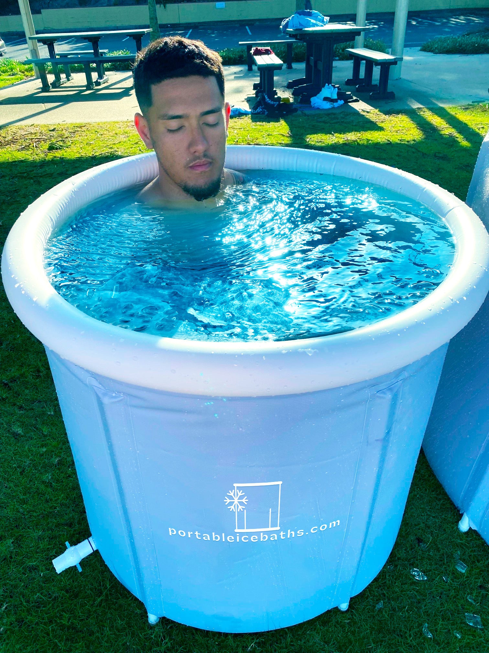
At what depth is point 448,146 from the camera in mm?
5445

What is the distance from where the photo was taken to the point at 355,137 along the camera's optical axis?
5.70 m

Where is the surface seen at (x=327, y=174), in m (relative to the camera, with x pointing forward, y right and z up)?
(2.74, 0.44, 0.81)

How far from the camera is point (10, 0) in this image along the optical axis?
2442 centimetres

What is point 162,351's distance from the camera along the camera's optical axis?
1.04 m

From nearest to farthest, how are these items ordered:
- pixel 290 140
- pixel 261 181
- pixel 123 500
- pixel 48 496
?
pixel 123 500, pixel 48 496, pixel 261 181, pixel 290 140

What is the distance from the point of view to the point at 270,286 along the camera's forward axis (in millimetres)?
1801

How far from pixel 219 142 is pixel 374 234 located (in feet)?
2.60

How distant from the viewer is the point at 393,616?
1.75 m

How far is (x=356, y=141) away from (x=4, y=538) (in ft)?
16.5

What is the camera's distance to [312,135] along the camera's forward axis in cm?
587

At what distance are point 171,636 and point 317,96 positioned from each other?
7066 mm

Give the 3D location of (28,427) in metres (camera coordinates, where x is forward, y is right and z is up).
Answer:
(2.48, -1.04, -0.48)

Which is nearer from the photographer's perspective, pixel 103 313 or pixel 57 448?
pixel 103 313

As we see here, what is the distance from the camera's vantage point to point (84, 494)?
1.75 metres

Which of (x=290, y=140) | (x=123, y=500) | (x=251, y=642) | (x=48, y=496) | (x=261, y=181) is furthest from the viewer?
(x=290, y=140)

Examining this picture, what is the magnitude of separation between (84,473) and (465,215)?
151 cm

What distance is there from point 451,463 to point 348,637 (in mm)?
785

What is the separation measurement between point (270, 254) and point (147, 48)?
1.06 meters

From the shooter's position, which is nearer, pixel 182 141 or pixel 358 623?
pixel 358 623

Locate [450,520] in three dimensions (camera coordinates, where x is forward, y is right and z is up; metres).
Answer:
(2.05, 0.82, -0.77)

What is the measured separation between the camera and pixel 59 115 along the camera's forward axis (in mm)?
7281

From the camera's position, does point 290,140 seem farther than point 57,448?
Yes
